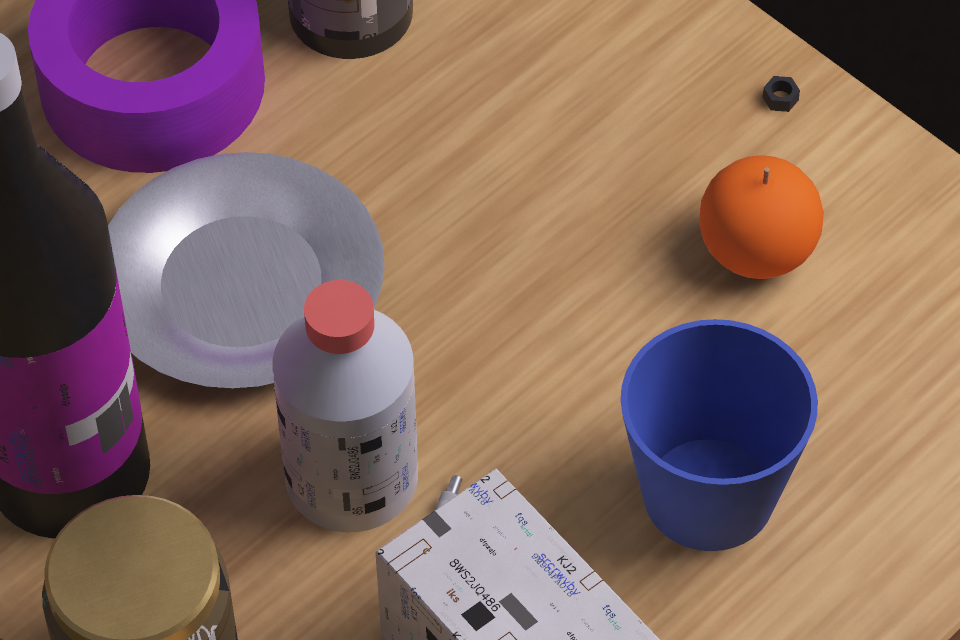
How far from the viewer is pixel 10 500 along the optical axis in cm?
136.5

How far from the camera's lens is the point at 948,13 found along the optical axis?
1.94 meters

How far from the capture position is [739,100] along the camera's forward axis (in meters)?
1.52

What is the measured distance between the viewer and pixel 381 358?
4.271 feet

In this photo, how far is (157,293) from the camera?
4.764 ft

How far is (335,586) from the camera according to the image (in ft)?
4.48

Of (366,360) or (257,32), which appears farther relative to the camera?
(257,32)

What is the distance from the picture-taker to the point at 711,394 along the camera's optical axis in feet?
4.53

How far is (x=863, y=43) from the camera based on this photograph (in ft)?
6.66

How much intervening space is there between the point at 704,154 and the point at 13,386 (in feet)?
1.32

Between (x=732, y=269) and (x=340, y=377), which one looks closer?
(x=340, y=377)

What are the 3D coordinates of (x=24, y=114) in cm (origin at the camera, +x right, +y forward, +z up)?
(-18.0, 117.9, 8.1)

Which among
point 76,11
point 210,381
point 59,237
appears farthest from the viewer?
point 76,11

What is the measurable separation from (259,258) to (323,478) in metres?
0.16

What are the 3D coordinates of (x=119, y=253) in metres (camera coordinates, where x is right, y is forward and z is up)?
(-0.176, 1.456, 0.032)

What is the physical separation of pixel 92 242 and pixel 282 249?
0.787 ft

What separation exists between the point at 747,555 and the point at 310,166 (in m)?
0.30
